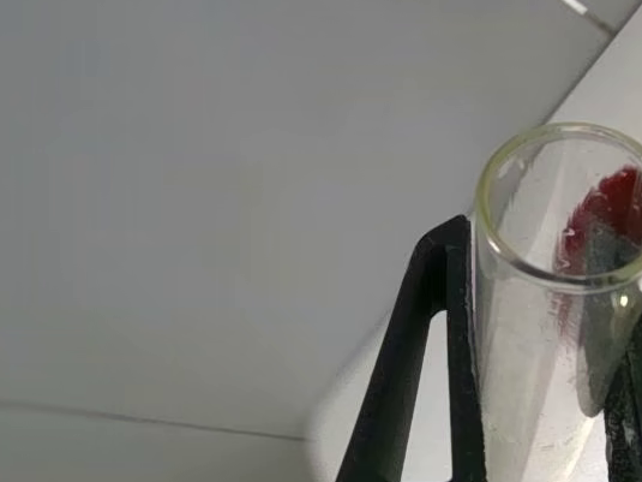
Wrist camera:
Question: How far back from the lens is the spot at pixel [223, 384]?
(A) 236.0 cm (B) 118.4 cm (C) 29.8 cm (D) 59.4 cm
Answer: (D)

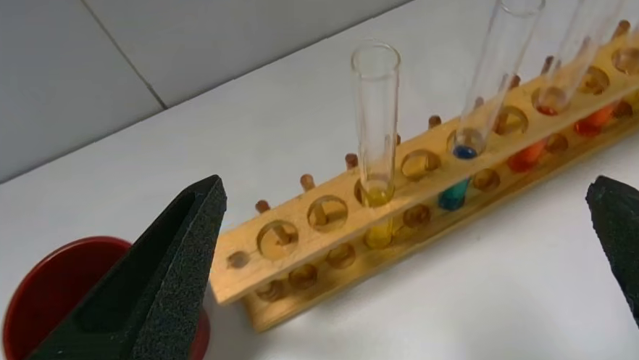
Question: How far back from the lens is the spot at pixel [499, 130]?
(A) 26.5 cm (B) 12.1 cm
Answer: (A)

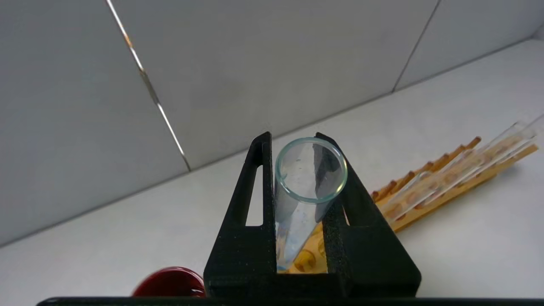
Question: How far back from the lens is the spot at pixel [218, 205]?
(A) 39.9 cm (B) 21.4 cm (C) 11.5 cm (D) 74.3 cm
Answer: (A)

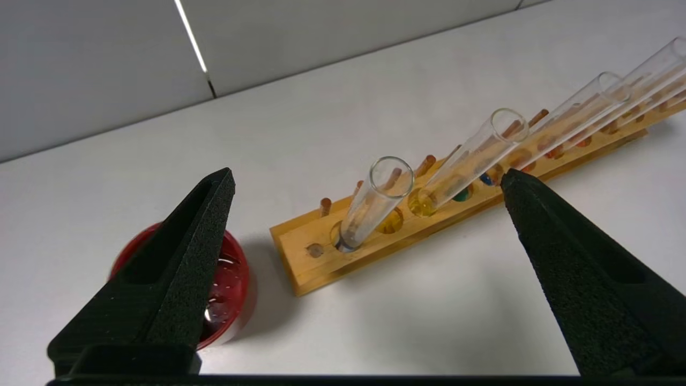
Question: How far back from the lens is the spot at pixel [288, 150]?
(A) 66.2 cm (B) 17.9 cm (C) 34.5 cm
Answer: (C)

